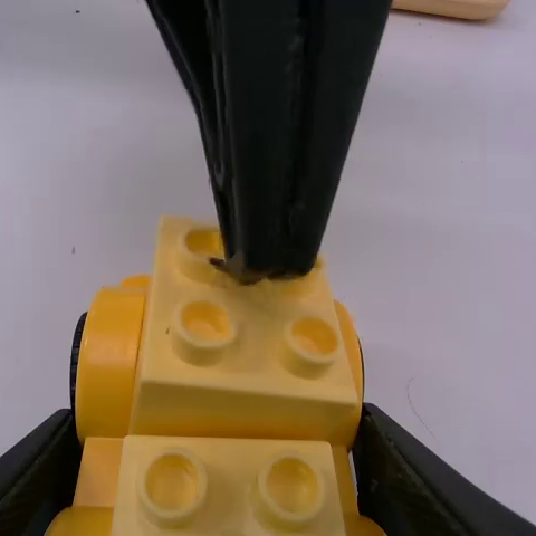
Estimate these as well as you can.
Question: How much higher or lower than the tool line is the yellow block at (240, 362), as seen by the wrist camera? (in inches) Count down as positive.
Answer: -1.2

